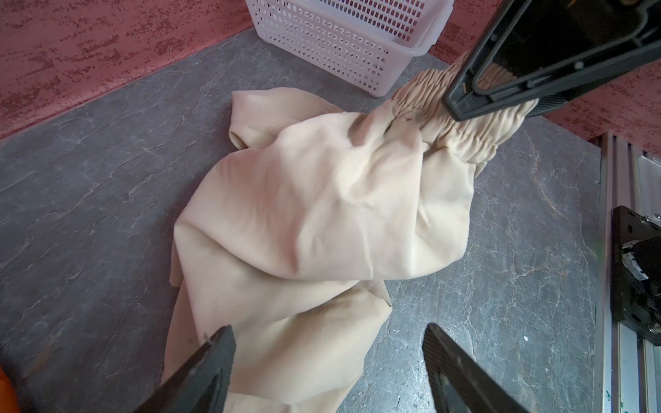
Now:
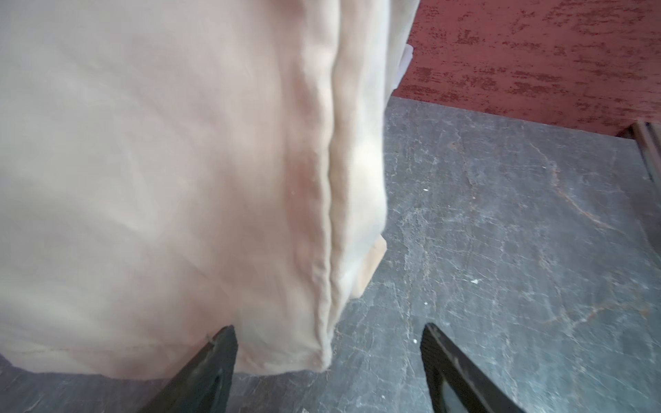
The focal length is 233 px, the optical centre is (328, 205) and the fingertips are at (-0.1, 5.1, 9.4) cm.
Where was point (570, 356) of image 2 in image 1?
[509, 296]
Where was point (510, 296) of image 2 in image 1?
[480, 251]
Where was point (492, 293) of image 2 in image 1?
[468, 246]
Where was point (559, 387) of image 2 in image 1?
[497, 313]
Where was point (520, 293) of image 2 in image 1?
[487, 250]
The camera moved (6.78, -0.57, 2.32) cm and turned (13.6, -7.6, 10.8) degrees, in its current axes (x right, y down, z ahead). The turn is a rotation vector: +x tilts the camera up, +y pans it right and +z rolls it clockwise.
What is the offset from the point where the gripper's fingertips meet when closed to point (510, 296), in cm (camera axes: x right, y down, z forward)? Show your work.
Same point in image 1: (480, 251)
Lens distortion: small
Without the rotation = (480, 251) rotated by (-13.6, 7.6, -10.8) degrees = (555, 282)
Parallax in x = 555 - 510 = 45 px
Pixels from centre = 555 - 328 = 227 px
Depth = (focal length * move right - pixels from centre * move ahead) / parallax = (233 * 6.78 - 227 * 2.32) / 45 = (1579.74 - 526.64) / 45 = 1053.1 / 45 = 23.4 cm
Right of the camera: about 18.4 cm
Down from the camera: about 8.6 cm
Offset = (right, down, depth) - fingertips = (18.4, 8.6, 23.4) - (-0.1, 5.1, 9.4) = (18.5, 3.5, 14.0) cm
Between the fingers? no
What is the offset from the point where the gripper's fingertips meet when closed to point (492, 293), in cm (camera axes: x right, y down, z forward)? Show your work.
Same point in image 1: (468, 246)
Lens distortion: small
Without the rotation = (468, 246) rotated by (-13.6, 7.6, -10.8) degrees = (537, 278)
Parallax in x = 537 - 492 = 45 px
Pixels from centre = 537 - 328 = 209 px
Depth = (focal length * move right - pixels from centre * move ahead) / parallax = (233 * 6.78 - 209 * 2.32) / 45 = (1579.74 - 484.88) / 45 = 1094.86 / 45 = 24.3 cm
Right of the camera: about 17.2 cm
Down from the camera: about 8.7 cm
Offset = (right, down, depth) - fingertips = (17.2, 8.7, 24.3) - (-0.1, 5.1, 9.4) = (17.3, 3.6, 14.9) cm
Between the fingers? no
